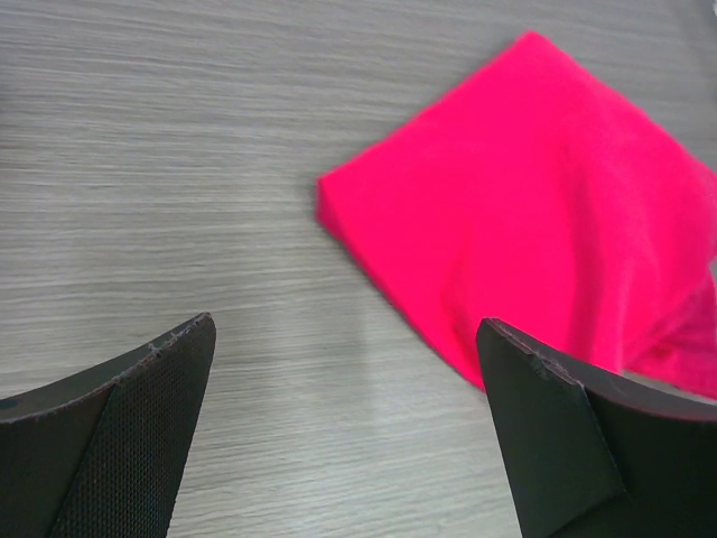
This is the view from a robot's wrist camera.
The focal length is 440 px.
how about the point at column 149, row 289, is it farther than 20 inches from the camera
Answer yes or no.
No.
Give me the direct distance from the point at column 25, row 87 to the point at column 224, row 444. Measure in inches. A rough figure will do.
9
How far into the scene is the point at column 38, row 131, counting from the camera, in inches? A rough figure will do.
10
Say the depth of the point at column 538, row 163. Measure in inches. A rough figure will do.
12
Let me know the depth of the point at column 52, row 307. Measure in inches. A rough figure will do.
9
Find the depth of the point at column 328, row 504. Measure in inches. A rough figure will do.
10
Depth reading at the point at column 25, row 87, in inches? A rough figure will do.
10
